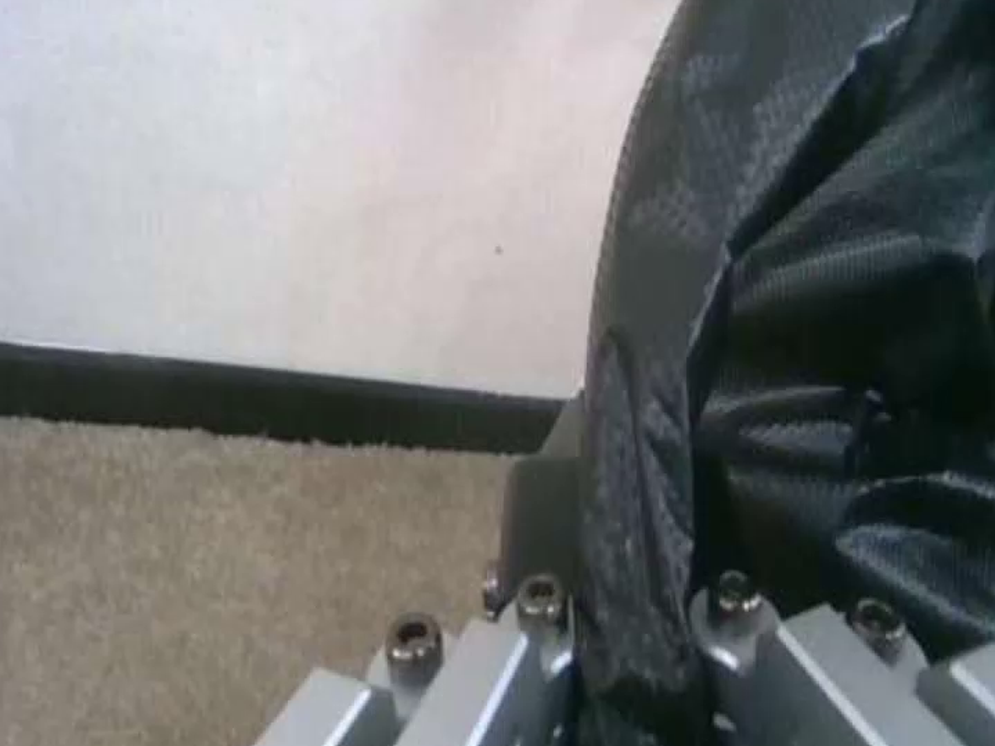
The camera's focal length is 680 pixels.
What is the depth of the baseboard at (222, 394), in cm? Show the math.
True span ≈ 5.1 cm
Endpoints: (219, 432), (225, 366)
Span in the image = √((225 - 219)² + (432 - 366)²) = 66 px
Distance from the camera = focal length · true span / span in the image = 680 · 5.1 / 66 = 52.5 cm
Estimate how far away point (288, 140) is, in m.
0.432
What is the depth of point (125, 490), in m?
0.509
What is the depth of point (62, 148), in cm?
40.9
